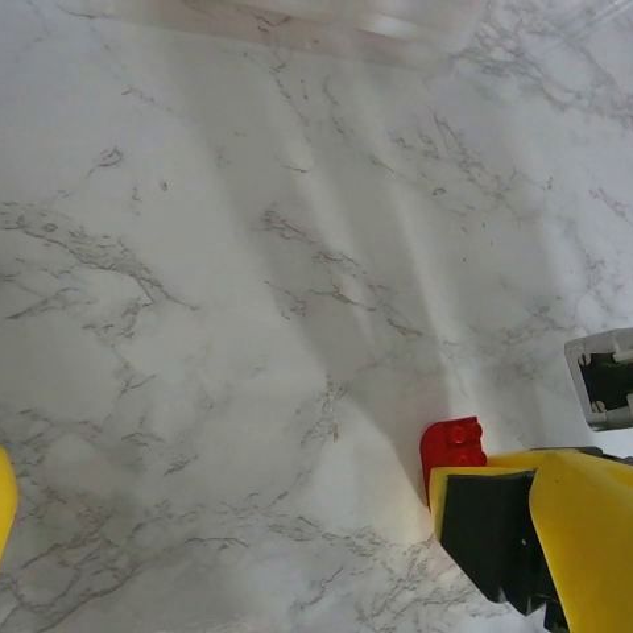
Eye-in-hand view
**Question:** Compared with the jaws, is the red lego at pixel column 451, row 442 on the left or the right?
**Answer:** right

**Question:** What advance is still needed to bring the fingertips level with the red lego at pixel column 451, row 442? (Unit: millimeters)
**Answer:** 143 millimeters

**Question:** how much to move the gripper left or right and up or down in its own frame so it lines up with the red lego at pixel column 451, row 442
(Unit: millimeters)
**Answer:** right by 97 millimeters, down by 127 millimeters

